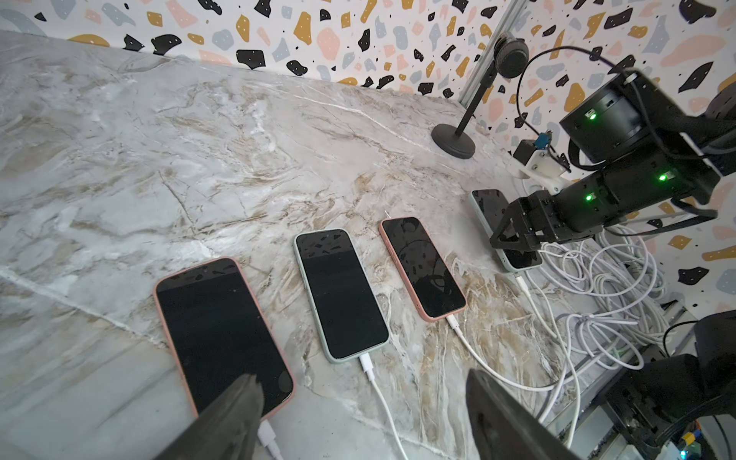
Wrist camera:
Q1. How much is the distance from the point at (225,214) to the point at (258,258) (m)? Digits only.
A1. 0.067

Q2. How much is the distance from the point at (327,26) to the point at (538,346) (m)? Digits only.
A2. 0.677

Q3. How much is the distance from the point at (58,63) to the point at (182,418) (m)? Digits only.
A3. 0.470

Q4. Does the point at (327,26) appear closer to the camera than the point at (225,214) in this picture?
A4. no

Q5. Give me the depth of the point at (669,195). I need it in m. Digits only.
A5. 0.243

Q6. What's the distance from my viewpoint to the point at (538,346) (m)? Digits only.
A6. 0.339

